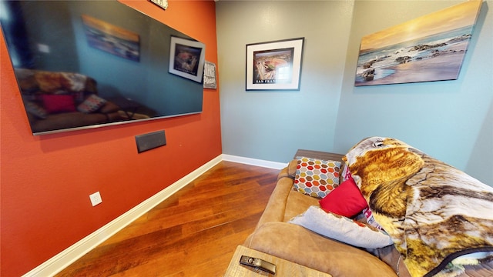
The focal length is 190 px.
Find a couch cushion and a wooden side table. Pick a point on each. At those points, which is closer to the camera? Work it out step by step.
Couch cushion: pixel (341, 228), depth ≈ 91.7 cm
Wooden side table: pixel (319, 155), depth ≈ 197.9 cm
Depths: 91.7 < 197.9
Answer: couch cushion
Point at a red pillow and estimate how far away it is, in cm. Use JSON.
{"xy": [344, 200], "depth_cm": 121.6}
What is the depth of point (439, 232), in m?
0.76
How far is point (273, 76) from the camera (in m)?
2.50
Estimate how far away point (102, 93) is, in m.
1.40
